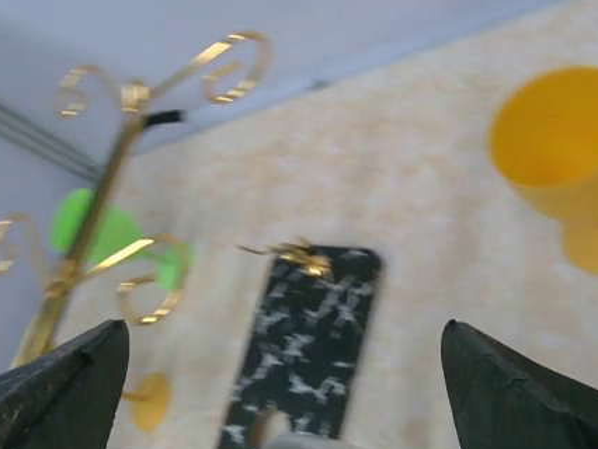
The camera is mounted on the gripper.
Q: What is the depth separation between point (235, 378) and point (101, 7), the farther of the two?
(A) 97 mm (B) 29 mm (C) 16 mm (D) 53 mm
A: A
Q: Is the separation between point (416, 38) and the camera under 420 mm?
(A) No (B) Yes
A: A
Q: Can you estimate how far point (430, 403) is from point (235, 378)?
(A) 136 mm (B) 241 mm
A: B
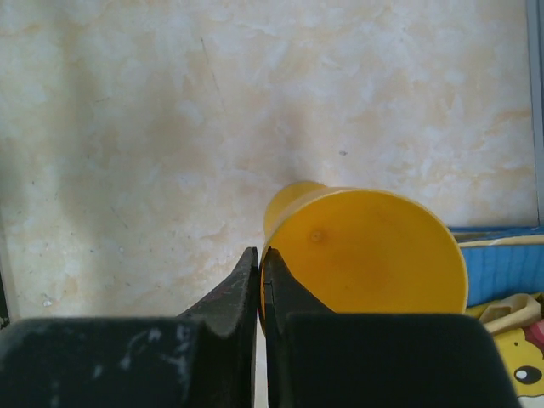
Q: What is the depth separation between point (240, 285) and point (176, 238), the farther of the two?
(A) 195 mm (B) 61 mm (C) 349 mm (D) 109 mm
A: A
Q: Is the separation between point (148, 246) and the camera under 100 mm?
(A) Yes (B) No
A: B
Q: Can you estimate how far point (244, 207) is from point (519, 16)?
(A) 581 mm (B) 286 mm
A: B
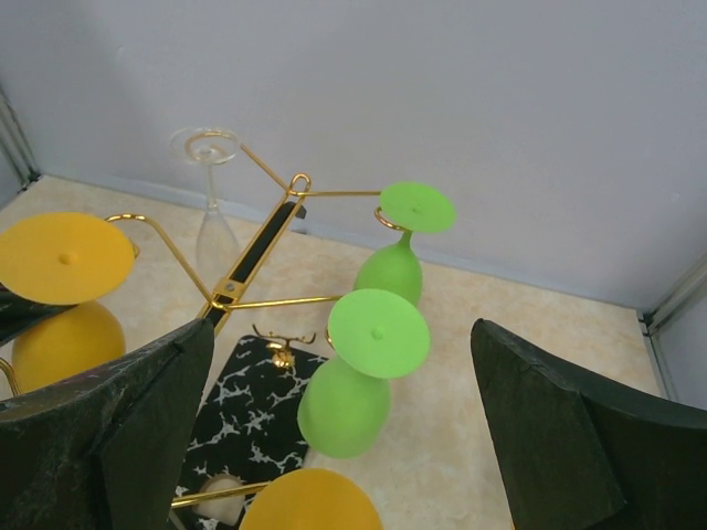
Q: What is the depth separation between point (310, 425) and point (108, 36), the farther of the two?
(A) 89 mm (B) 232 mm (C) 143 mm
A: B
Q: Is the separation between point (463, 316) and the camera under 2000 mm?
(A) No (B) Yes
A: B
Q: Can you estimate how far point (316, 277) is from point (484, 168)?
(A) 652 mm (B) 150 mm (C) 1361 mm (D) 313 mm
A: D
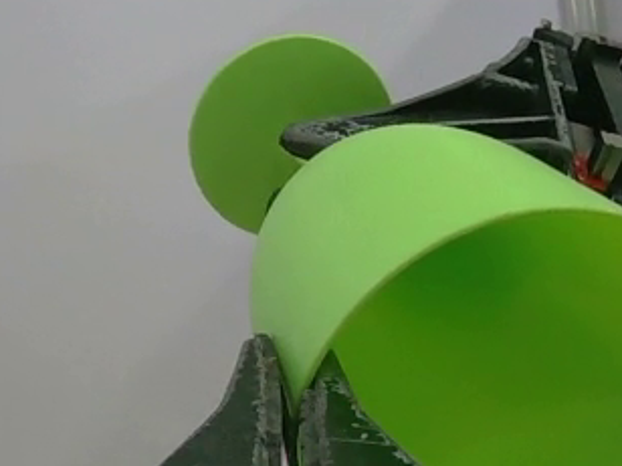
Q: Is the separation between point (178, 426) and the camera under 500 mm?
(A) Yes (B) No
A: B
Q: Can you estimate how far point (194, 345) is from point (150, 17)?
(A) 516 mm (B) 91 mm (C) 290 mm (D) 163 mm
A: C
